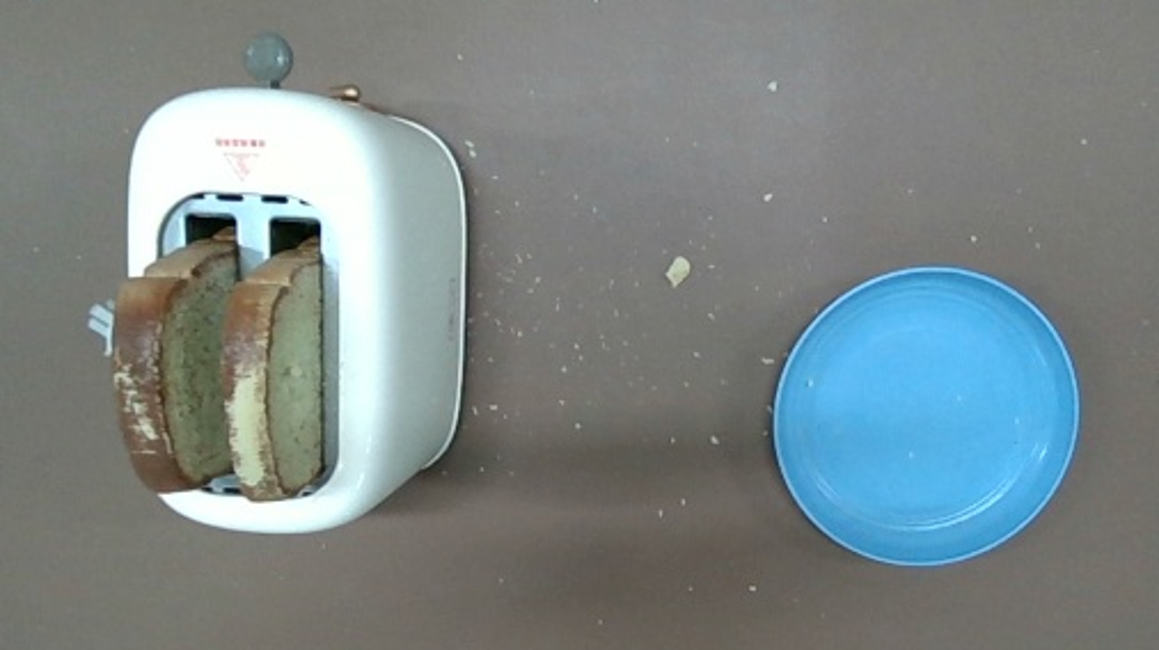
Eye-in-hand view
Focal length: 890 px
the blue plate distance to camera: 591 millimetres
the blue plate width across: 199 millimetres
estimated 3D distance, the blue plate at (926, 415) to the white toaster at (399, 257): 350 millimetres
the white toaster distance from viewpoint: 448 millimetres
